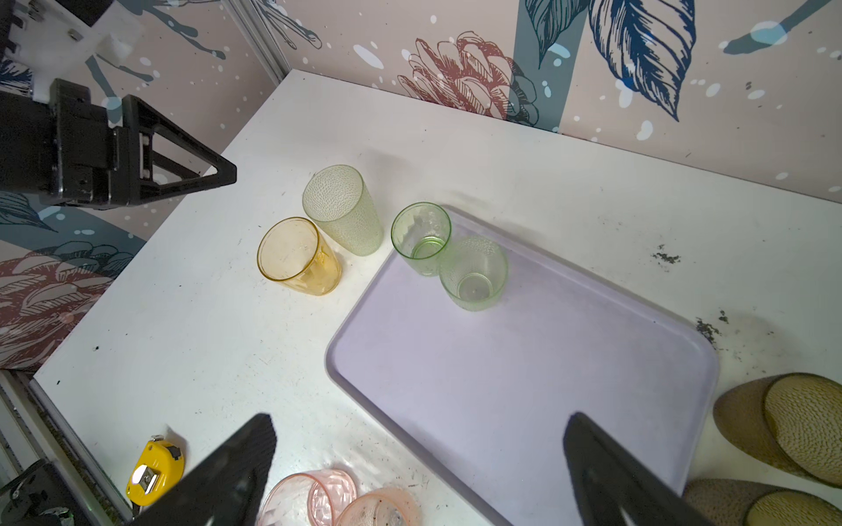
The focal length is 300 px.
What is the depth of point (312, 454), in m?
0.354
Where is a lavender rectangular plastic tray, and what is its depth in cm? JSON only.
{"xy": [475, 384], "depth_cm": 34.7}
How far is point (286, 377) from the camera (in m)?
0.398
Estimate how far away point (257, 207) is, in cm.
52.9
